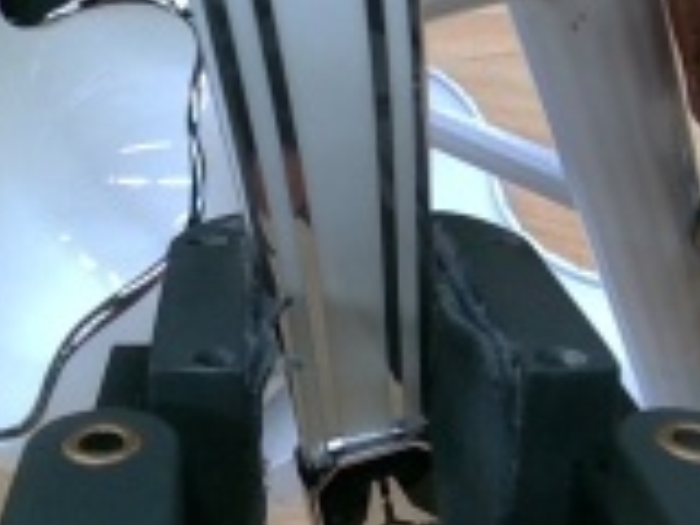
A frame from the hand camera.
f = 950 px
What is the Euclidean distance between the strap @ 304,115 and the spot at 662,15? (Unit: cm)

6.8 cm

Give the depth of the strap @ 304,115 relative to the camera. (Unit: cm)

8.0 cm

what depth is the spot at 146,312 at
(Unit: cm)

18.3 cm

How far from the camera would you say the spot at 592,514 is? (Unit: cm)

7.8 cm

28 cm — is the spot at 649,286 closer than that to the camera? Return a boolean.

true

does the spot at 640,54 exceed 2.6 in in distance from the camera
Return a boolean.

true

